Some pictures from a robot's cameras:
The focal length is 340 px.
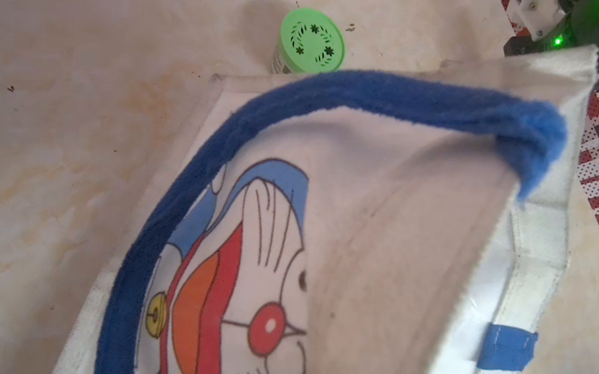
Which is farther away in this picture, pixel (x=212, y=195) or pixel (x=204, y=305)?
Pixel (x=212, y=195)

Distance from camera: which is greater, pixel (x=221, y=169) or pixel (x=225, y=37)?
Pixel (x=225, y=37)

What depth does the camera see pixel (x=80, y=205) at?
Approximately 30.2 centimeters

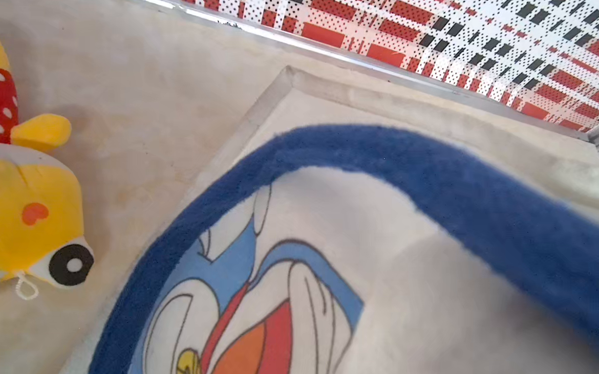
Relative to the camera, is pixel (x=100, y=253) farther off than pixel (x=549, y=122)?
Nope

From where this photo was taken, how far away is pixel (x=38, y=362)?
Approximately 27.5 centimeters

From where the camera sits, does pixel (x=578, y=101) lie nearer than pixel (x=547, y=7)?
Nope

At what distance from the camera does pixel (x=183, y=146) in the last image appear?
Approximately 39.7 centimeters

